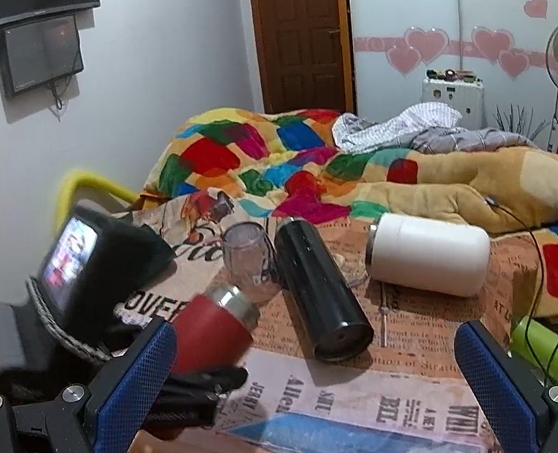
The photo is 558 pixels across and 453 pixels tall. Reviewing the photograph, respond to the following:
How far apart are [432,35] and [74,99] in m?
2.043

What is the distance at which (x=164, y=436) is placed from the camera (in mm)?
178

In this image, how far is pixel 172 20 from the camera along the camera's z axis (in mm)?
1776

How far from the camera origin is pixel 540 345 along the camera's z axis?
370 mm

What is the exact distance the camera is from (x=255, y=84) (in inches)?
114.31

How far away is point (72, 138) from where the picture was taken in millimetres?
1283

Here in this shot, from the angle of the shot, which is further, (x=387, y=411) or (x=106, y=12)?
(x=106, y=12)

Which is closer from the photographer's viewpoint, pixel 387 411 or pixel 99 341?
pixel 99 341

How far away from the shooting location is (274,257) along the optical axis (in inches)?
16.16

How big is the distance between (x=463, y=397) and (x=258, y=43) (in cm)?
305.4

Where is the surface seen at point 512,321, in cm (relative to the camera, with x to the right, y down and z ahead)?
(37.2, 15.4, 41.9)

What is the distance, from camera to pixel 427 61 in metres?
1.765

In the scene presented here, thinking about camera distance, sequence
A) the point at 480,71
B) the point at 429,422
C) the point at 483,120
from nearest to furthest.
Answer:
the point at 429,422
the point at 480,71
the point at 483,120

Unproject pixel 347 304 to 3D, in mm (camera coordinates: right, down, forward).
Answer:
(65, 75, 308)

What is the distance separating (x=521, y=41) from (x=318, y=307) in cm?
219.8

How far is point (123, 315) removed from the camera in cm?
43.1

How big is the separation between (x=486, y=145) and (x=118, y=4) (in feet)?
6.042

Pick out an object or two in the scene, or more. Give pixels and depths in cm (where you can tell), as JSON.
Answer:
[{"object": "white flask", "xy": [430, 255], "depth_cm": 32.7}, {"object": "lime green bottle", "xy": [551, 351], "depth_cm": 35.0}, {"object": "black flask", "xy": [321, 290], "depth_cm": 32.8}, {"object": "red cup", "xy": [213, 332], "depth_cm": 22.6}, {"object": "clear tumbler", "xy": [246, 263]}, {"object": "cloth", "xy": [377, 402], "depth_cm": 26.9}]
